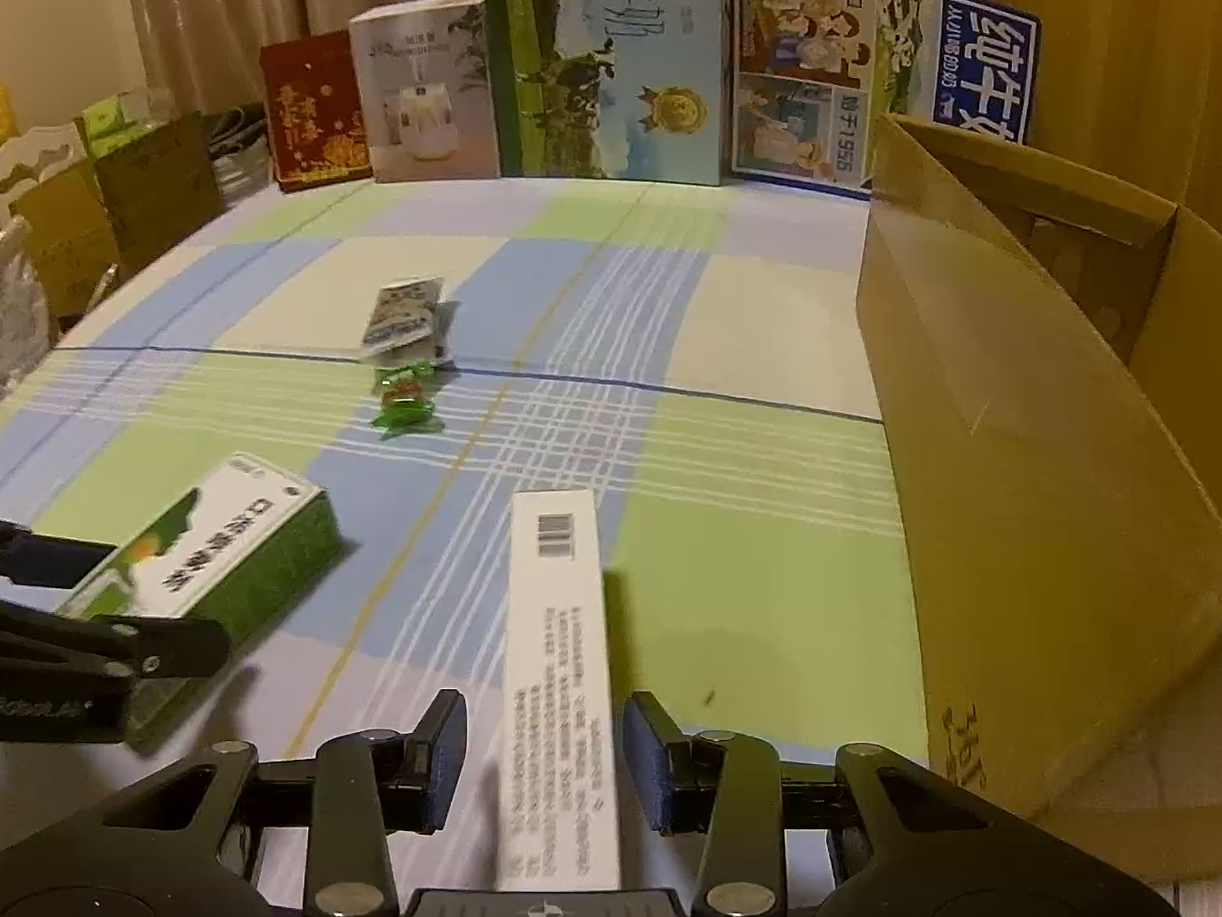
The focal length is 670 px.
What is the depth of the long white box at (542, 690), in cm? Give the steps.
Physical size ≈ 2.2 cm
Edges: (505, 690), (608, 690)
Size in the image = 608 - 505 = 103 px
Depth = focal length * physical size / size in the image = 670 * 2.2 / 103 = 14.3 cm
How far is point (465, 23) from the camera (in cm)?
45.3
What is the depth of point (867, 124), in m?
0.456
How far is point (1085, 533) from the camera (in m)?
0.100
